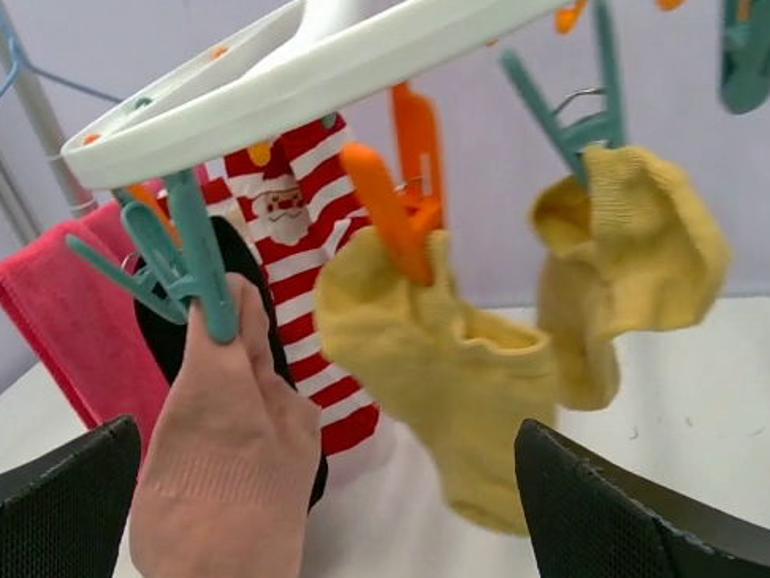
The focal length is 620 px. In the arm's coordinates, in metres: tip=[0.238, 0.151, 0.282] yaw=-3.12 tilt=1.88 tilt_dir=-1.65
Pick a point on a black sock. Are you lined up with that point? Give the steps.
Black sock: at (163, 338)
Where the gripper would land, going straight down: below the image
Offset right in the image: about -0.108 m
Offset up in the image: about 0.173 m
Image right, in the arm's axes = (cos(yaw), sin(yaw)) = (cos(-3.12), sin(-3.12)) = (-1.000, -0.022)
Image up, in the arm's axes = (-sin(yaw), cos(yaw)) = (0.022, -1.000)
Move = offset right * image right + offset up * image up = -0.108 * (-1.000, -0.022) + 0.173 * (0.022, -1.000) = (0.112, -0.171) m
New position = tip + move = (0.238, 0.151) + (0.112, -0.171) = (0.350, -0.020) m
Distance to move = sqrt(0.112^2 + (-0.171)^2) = 0.204 m
Lined up (within 0.02 m)? 0.204 >= 0.02, so no
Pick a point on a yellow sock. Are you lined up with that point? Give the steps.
Yellow sock: at (458, 371)
Where the gripper would land, going straight down: below the image
Offset right in the image: about 0.036 m
Offset up in the image: about 0.066 m
Image right, in the arm's axes = (cos(yaw), sin(yaw)) = (cos(-3.12), sin(-3.12)) = (-1.000, -0.022)
Image up, in the arm's axes = (-sin(yaw), cos(yaw)) = (0.022, -1.000)
Move = offset right * image right + offset up * image up = 0.036 * (-1.000, -0.022) + 0.066 * (0.022, -1.000) = (-0.035, -0.067) m
New position = tip + move = (0.238, 0.151) + (-0.035, -0.067) = (0.203, 0.084) m
Distance to move = sqrt((-0.035)^2 + (-0.067)^2) = 0.076 m
Lined up (within 0.02 m)? 0.076 >= 0.02, so no
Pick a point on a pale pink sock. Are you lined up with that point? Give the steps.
Pale pink sock: at (233, 450)
Where the gripper would land, going straight down: below the image
Offset right in the image: about -0.062 m
Offset up in the image: about 0.087 m
Image right, in the arm's axes = (cos(yaw), sin(yaw)) = (cos(-3.12), sin(-3.12)) = (-1.000, -0.022)
Image up, in the arm's axes = (-sin(yaw), cos(yaw)) = (0.022, -1.000)
Move = offset right * image right + offset up * image up = -0.062 * (-1.000, -0.022) + 0.087 * (0.022, -1.000) = (0.064, -0.086) m
New position = tip + move = (0.238, 0.151) + (0.064, -0.086) = (0.302, 0.065) m
Distance to move = sqrt(0.064^2 + (-0.086)^2) = 0.107 m
Lined up (within 0.02 m)? 0.107 >= 0.02, so no
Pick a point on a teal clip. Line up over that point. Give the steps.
Teal clip: at (743, 26)
Where the gripper would land, going straight down: below the image
Offset right in the image: about 0.146 m
Offset up in the image: about 0.098 m
Image right, in the arm's axes = (cos(yaw), sin(yaw)) = (cos(-3.12), sin(-3.12)) = (-1.000, -0.022)
Image up, in the arm's axes = (-sin(yaw), cos(yaw)) = (0.022, -1.000)
Move = offset right * image right + offset up * image up = 0.146 * (-1.000, -0.022) + 0.098 * (0.022, -1.000) = (-0.144, -0.101) m
New position = tip + move = (0.238, 0.151) + (-0.144, -0.101) = (0.094, 0.050) m
Distance to move = sqrt((-0.144)^2 + (-0.101)^2) = 0.176 m
Lined up before the move (within 0.02 m)? 0.176 >= 0.02, so no
